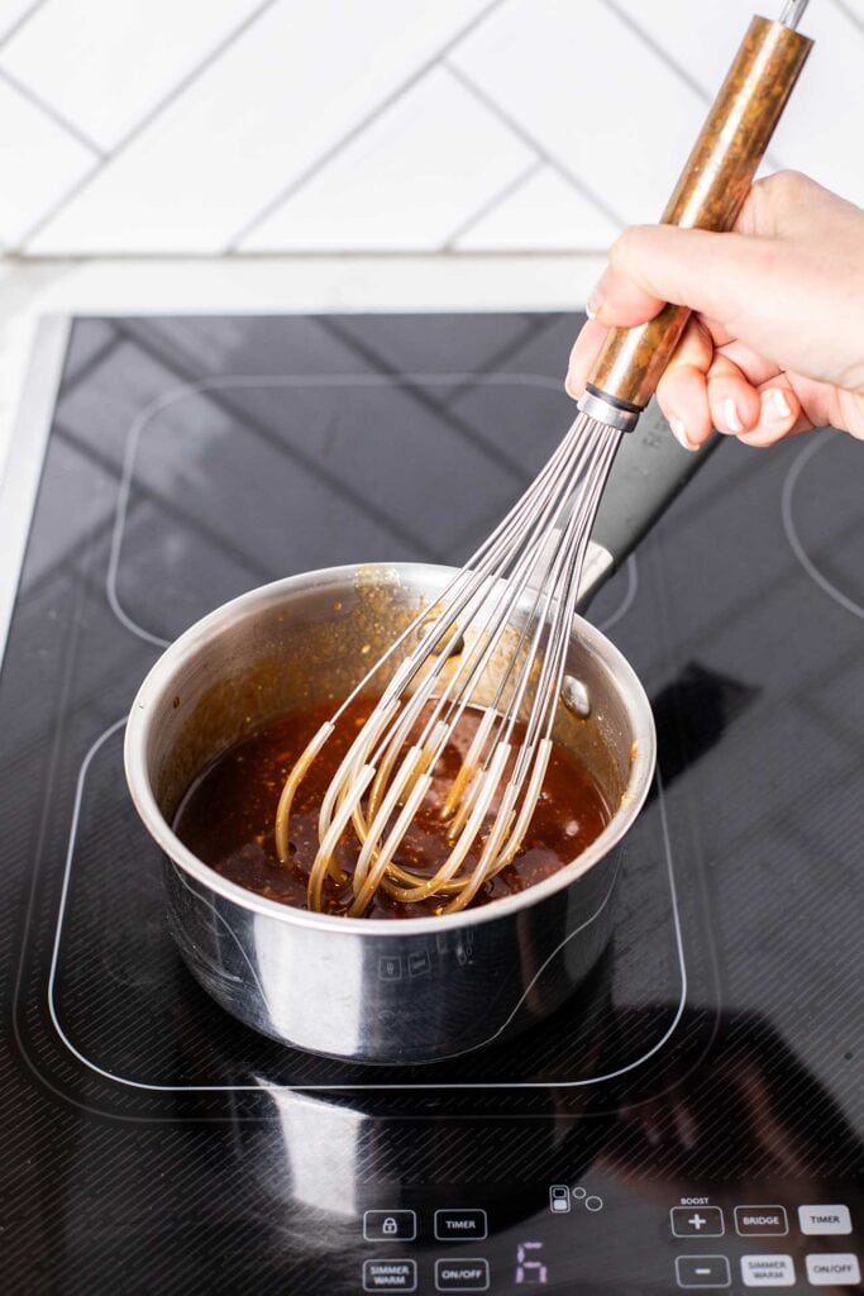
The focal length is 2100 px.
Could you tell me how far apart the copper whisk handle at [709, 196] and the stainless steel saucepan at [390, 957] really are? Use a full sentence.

A straight line from the copper whisk handle at [709, 196] to the stainless steel saucepan at [390, 957] would be 23.6 centimetres long.

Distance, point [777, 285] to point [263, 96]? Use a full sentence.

As the crow flies, point [777, 285] to point [263, 96] is 34.2 centimetres.

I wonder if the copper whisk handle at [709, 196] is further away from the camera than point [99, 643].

no

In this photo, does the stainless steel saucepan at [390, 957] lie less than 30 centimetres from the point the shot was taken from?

no

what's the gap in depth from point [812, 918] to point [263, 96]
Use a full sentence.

Point [263, 96] sits deeper in the scene than point [812, 918], by 20.1 centimetres.

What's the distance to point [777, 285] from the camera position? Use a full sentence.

The distance between the lens and point [777, 285] is 62.4 centimetres.

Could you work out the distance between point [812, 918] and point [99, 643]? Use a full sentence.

The vector from point [812, 918] to point [99, 643] has a length of 27.4 centimetres.

